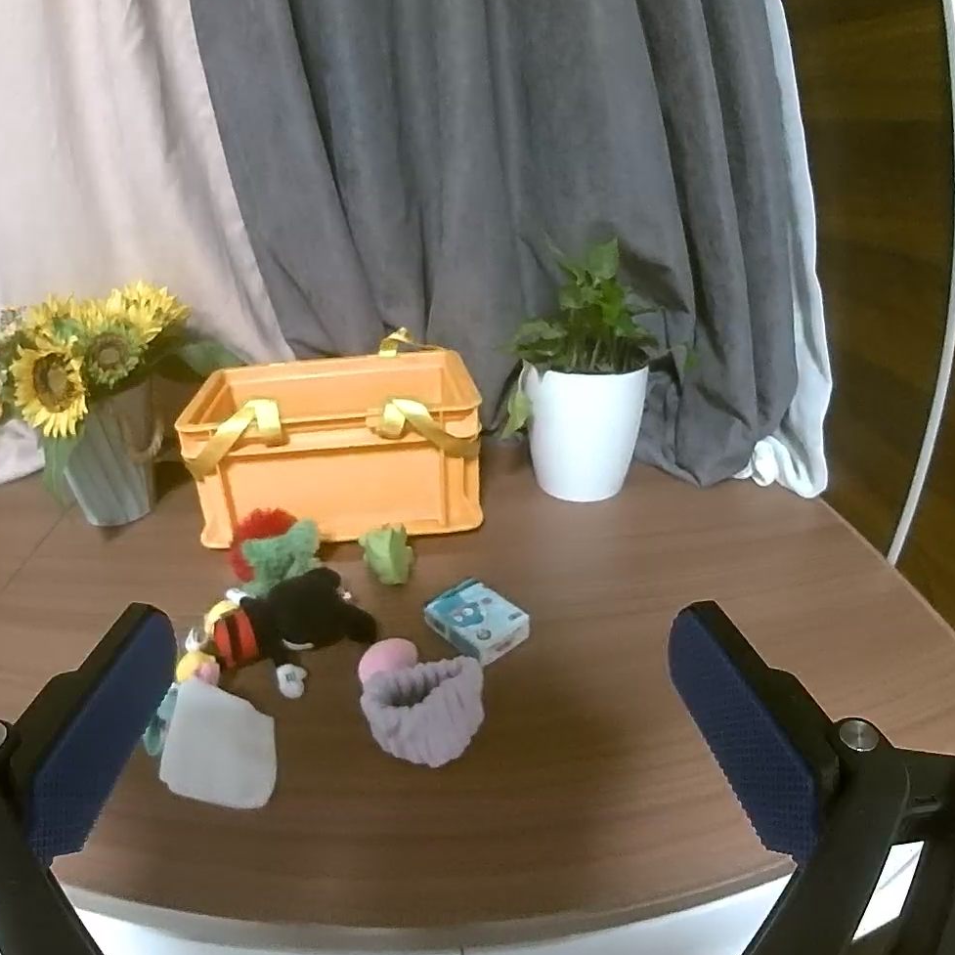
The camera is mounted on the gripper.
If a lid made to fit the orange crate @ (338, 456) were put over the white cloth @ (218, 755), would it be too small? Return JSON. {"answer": "no"}
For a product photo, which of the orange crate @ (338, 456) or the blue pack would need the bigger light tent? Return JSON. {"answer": "the orange crate"}
